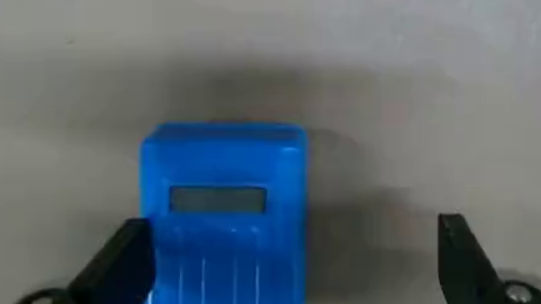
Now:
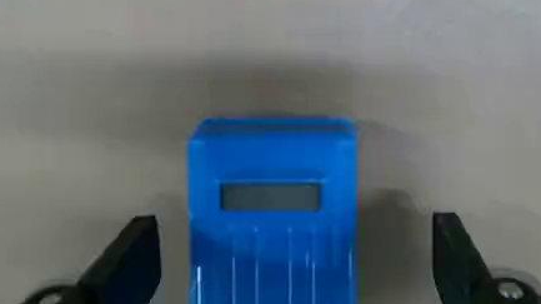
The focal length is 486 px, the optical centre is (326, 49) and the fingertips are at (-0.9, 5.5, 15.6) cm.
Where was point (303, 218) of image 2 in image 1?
[249, 221]
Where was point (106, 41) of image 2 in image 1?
[70, 43]
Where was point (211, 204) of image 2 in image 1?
[161, 206]
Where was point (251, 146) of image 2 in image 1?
[200, 151]
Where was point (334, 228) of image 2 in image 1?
[278, 231]
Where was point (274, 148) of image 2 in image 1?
[221, 153]
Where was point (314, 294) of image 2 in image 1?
[258, 295]
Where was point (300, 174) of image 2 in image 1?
[246, 179]
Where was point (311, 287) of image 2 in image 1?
[256, 288]
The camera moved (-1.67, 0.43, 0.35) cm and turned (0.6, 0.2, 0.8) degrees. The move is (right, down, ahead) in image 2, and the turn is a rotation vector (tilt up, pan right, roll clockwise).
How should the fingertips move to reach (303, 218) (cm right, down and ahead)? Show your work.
In image 1: (249, 221)
Lens distortion: small
Corrected for the turn = (249, 221) rotated by (-0.6, -0.2, -0.8) degrees = (249, 228)
Shift in x = 249 - 303 = -54 px
Pixels from centre = 249 - 326 = -77 px
Depth = (focal length × move right - pixels from centre × move ahead) / shift = (486 × (-1.67) - (-77) × 0.35) / (-54) = (-811.62 - (-26.95)) / (-54) = -784.67 / (-54) = 14.5 cm
Right of the camera = (x - centre x) × depth / focal length = (303 - 326) × 14.5 / 486 = -0.7 cm
Down from the camera = (y - centre y) × depth / focal length = (218 - 49) × 14.5 / 486 = 5.0 cm
From the fingertips = (right, down, depth) - fingertips = (-0.7, 5.0, 14.5) - (-0.9, 5.5, 15.6) = (0.2, -0.5, -1.1) cm
If I closed now, would that point be between the fingertips? yes
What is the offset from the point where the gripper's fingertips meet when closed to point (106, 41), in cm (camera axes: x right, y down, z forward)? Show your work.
In image 1: (70, 43)
Lens distortion: small
Corrected for the turn = (70, 43) rotated by (-0.6, -0.2, -0.8) degrees = (68, 52)
Shift in x = 68 - 106 = -38 px
Pixels from centre = 68 - 326 = -258 px
Depth = (focal length × move right - pixels from centre × move ahead) / shift = (486 × (-1.67) - (-258) × 0.35) / (-38) = (-811.62 - (-90.3)) / (-38) = -721.32 / (-38) = 19.0 cm
Right of the camera = (x - centre x) × depth / focal length = (106 - 326) × 19.0 / 486 = -8.6 cm
Down from the camera = (y - centre y) × depth / focal length = (41 - 49) × 19.0 / 486 = -0.3 cm
From the fingertips = (right, down, depth) - fingertips = (-8.6, -0.3, 19.0) - (-0.9, 5.5, 15.6) = (-7.7, -5.8, 3.4) cm
If I closed now, would that point be between the fingertips? no
